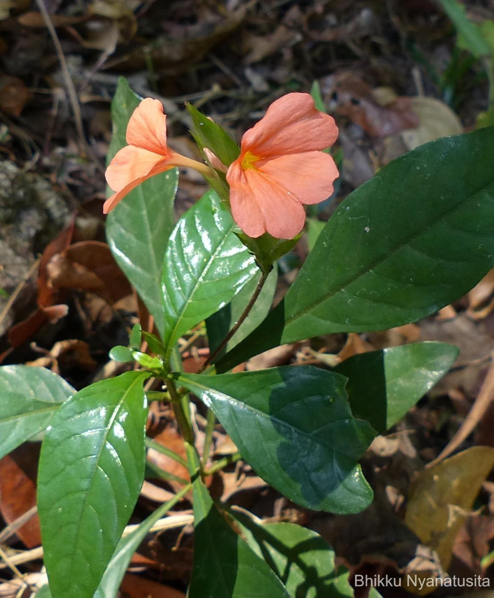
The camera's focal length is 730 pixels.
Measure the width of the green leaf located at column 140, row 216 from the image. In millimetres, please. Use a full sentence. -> The physical width of the green leaf located at column 140, row 216 comes out to 23 millimetres.
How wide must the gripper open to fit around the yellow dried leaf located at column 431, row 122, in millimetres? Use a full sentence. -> A grasp on the yellow dried leaf located at column 431, row 122 requires a jaw opening of about 30 millimetres.
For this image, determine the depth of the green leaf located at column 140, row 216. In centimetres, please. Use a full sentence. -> The green leaf located at column 140, row 216 is at a depth of 25.3 centimetres.
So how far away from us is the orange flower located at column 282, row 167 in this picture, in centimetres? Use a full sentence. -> The orange flower located at column 282, row 167 appears at a camera distance of 16.9 centimetres.
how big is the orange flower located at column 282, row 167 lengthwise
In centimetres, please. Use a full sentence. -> The estimate for the length of the orange flower located at column 282, row 167 is 3.4 centimetres.
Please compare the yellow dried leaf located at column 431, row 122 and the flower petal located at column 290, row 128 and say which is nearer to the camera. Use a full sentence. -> Of the yellow dried leaf located at column 431, row 122 and the flower petal located at column 290, row 128, the shallower in depth is the flower petal.
